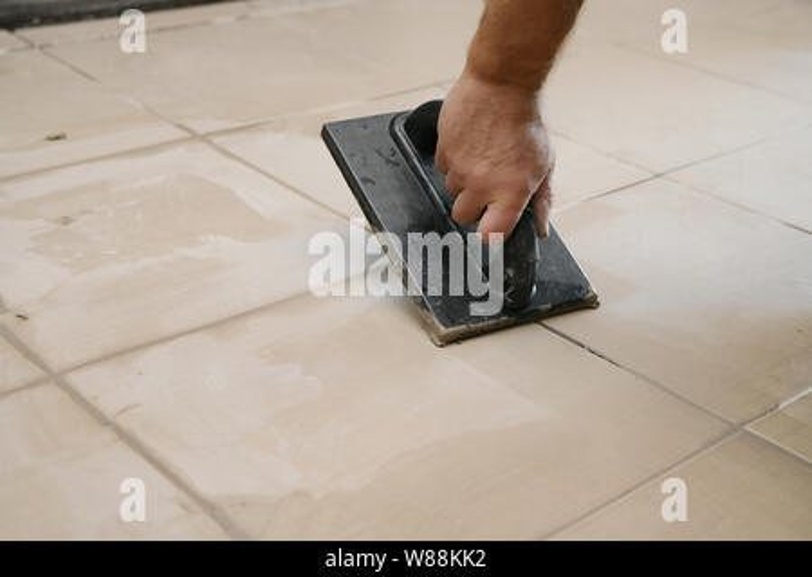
Which is at less depth: the spot at pixel column 80, row 201 or the ceramic tile at column 394, row 422? the ceramic tile at column 394, row 422
If I'm looking through this camera, how far away is the spot at pixel column 417, row 253 (centimeters)? No need to be exact. 114 centimeters
From the camera's point of view, how much farther is the spot at pixel column 376, row 132 than the spot at pixel column 455, row 422 (centimeters)? No need to be exact. 19 centimeters
